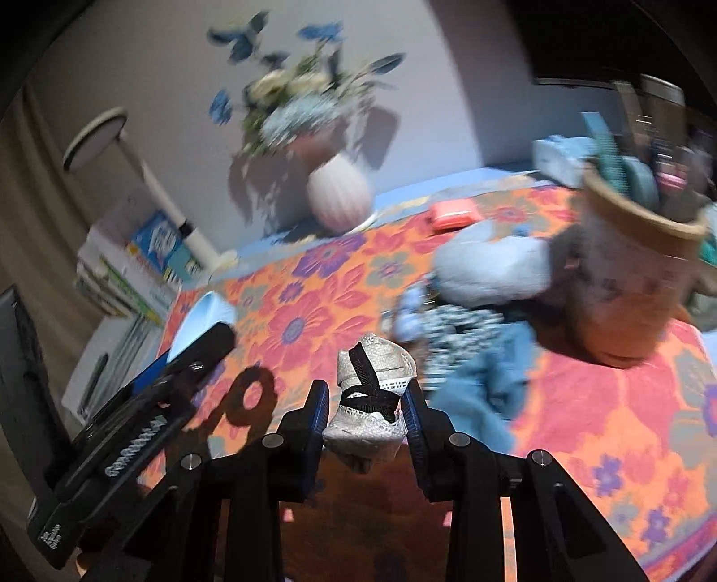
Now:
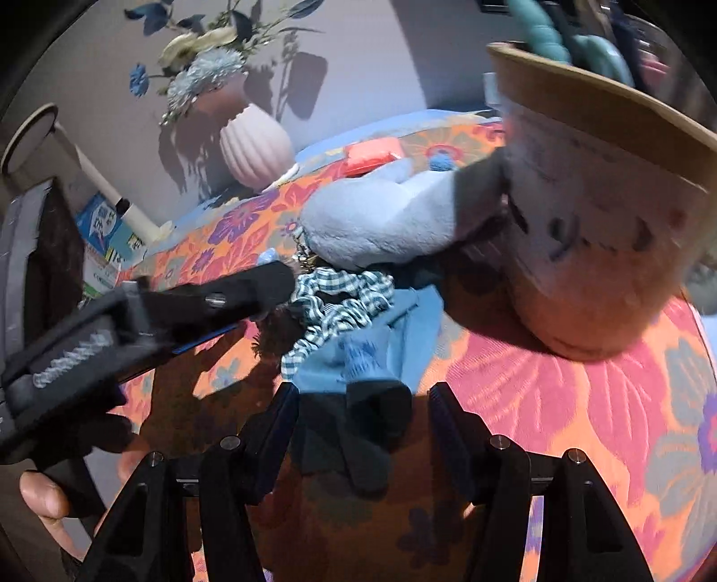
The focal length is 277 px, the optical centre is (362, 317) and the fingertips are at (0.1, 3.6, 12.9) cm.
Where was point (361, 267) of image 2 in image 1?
[476, 306]
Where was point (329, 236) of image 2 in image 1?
[460, 283]
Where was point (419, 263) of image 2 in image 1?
[511, 306]
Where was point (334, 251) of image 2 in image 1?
[461, 294]
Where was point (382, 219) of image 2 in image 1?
[500, 273]
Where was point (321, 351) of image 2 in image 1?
[465, 366]
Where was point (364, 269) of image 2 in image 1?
[477, 308]
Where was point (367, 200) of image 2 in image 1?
[489, 259]
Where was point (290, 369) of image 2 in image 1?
[439, 380]
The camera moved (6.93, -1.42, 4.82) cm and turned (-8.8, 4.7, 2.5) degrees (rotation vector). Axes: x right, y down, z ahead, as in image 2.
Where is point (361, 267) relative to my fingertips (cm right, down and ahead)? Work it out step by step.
Same point in image 1: (476, 306)
Lens distortion: too large to triangulate
Depth ≈ 14.5 cm
Right of the camera = (x - centre x) × depth / focal length = (361 - 362) × 14.5 / 277 = -0.1 cm
Down from the camera = (y - centre y) × depth / focal length = (267 - 317) × 14.5 / 277 = -2.6 cm
From the fingertips = (right, down, depth) - fingertips = (-0.1, -2.6, 14.5) - (0.1, 3.6, 12.9) = (-0.2, -6.2, 1.6) cm
Would the fingertips close on that exact spot? no
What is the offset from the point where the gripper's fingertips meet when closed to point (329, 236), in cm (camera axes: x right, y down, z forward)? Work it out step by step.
Same point in image 1: (460, 283)
Lens distortion: too large to triangulate
Depth ≈ 13.5 cm
Right of the camera ≈ -1.7 cm
Down from the camera ≈ -4.1 cm
From the fingertips = (right, down, depth) - fingertips = (-1.7, -4.1, 13.5) - (0.1, 3.6, 12.9) = (-1.8, -7.7, 0.6) cm
Would the fingertips close on that exact spot? no
